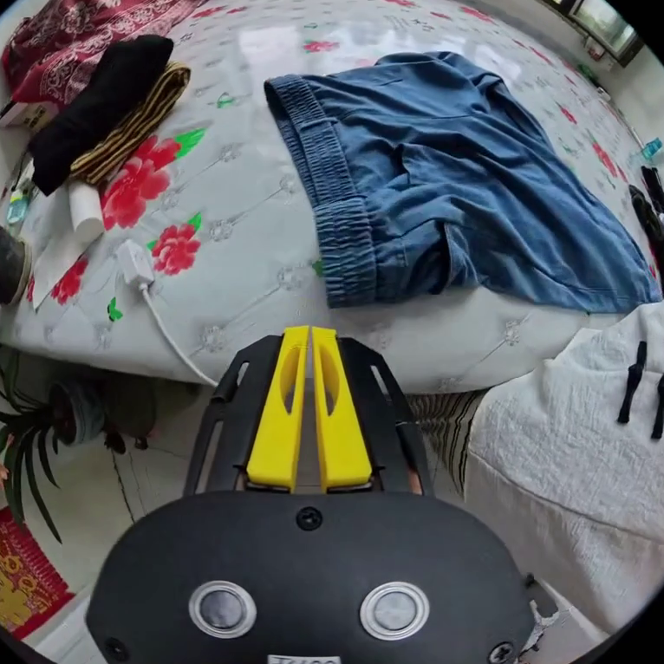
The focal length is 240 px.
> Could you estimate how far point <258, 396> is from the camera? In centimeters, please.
Roughly 8.0 centimeters.
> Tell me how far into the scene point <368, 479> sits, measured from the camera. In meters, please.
Roughly 0.063 meters.
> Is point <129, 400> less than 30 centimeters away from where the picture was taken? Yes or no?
No
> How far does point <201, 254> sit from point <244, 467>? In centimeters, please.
25.6 centimeters or so.
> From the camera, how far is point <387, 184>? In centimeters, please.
About 24.4 centimeters from the camera.
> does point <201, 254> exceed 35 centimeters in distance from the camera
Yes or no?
No
